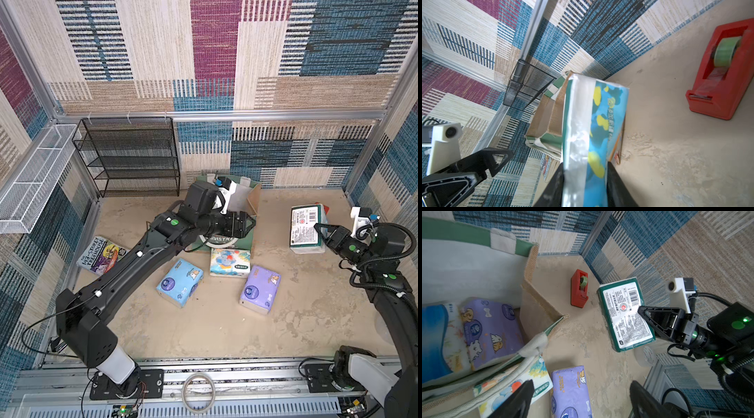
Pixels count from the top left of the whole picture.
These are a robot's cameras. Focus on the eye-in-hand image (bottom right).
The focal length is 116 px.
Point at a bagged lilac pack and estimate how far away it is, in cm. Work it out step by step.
Pixel: (490, 327)
Edge pixels: (484, 299), (499, 362)
Size in pixels = √((499 - 484)² + (362 - 299)²) = 65 px
Real size ≈ 13.8 cm
Depth = focal length × real size / size in pixels = 116 × 13.8 / 65 = 24.6 cm
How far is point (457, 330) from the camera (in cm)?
22.7
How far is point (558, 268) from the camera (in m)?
0.527
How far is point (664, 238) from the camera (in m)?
0.450
